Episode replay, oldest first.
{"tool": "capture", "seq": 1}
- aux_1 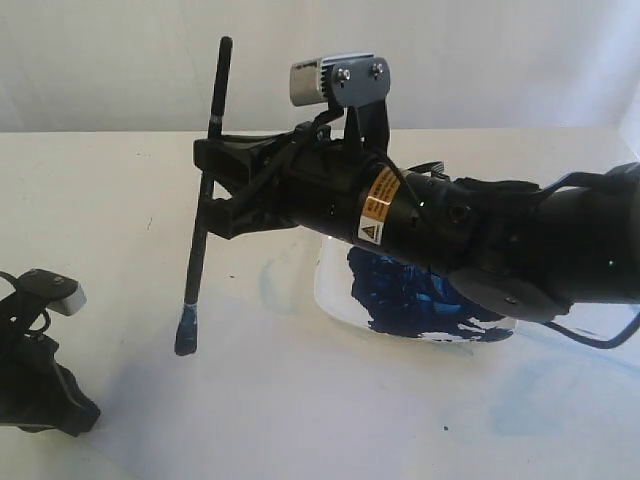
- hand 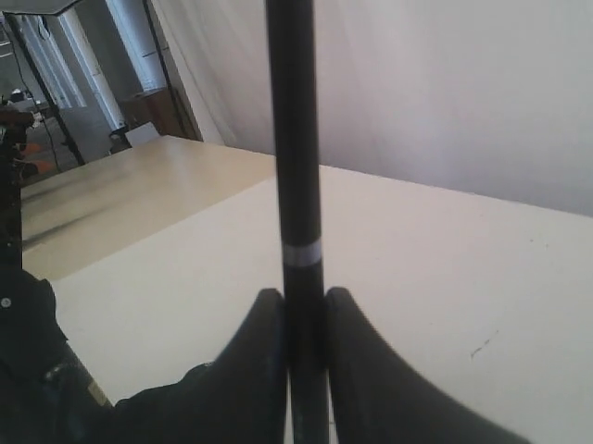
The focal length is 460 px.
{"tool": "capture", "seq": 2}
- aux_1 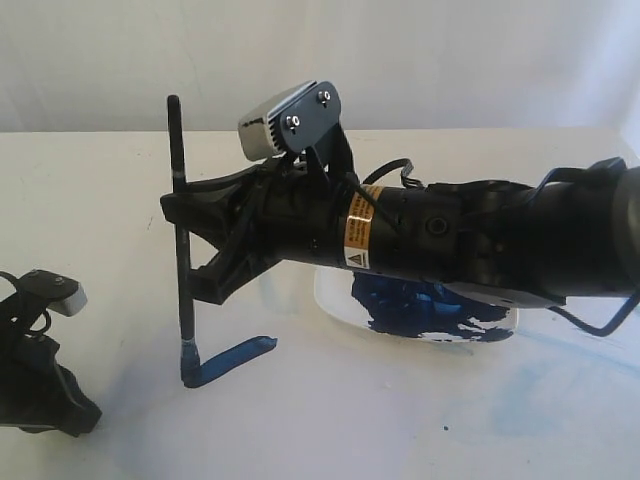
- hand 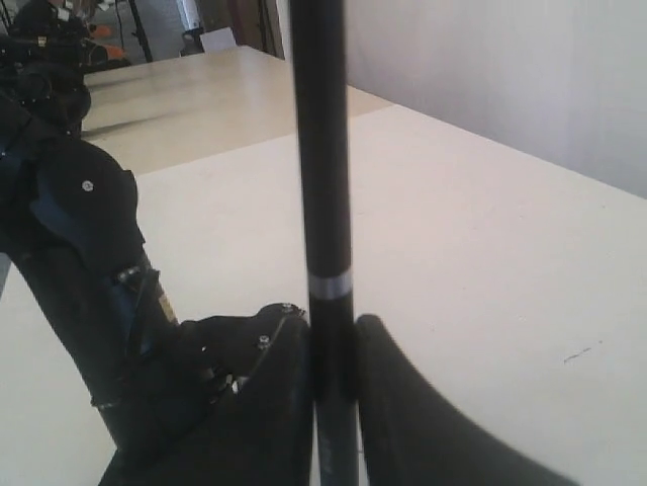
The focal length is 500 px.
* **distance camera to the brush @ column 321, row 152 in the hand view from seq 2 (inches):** 3.4
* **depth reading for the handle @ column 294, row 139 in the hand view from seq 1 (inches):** 3.5
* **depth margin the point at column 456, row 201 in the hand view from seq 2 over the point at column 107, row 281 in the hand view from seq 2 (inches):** 16.9
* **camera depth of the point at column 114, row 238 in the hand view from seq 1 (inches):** 43.8
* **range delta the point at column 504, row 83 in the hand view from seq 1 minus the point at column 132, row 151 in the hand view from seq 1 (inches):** -67.5
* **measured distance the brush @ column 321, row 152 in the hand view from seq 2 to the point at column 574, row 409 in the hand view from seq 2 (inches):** 14.7
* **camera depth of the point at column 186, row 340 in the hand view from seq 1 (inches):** 23.7
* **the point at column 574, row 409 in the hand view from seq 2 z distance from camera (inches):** 14.7
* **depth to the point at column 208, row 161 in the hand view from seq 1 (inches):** 63.5
